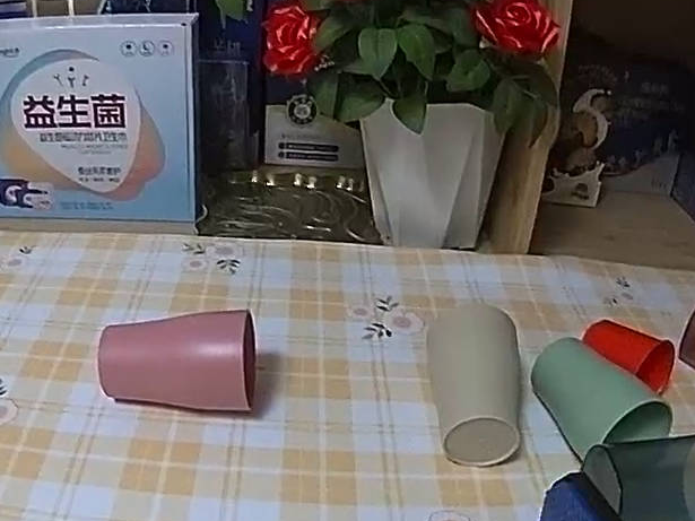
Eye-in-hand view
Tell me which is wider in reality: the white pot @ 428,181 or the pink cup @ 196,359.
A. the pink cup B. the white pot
B
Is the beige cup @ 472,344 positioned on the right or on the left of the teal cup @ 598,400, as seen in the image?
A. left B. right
A
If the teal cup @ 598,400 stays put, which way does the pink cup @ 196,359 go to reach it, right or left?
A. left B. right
B
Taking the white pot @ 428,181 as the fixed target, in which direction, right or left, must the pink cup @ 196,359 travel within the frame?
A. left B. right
B
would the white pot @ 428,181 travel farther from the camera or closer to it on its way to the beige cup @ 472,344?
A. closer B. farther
A
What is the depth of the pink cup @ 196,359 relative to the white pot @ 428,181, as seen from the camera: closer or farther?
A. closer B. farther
A
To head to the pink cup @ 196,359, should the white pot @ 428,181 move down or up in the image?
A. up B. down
B
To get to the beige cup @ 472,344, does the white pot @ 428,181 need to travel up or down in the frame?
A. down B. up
A
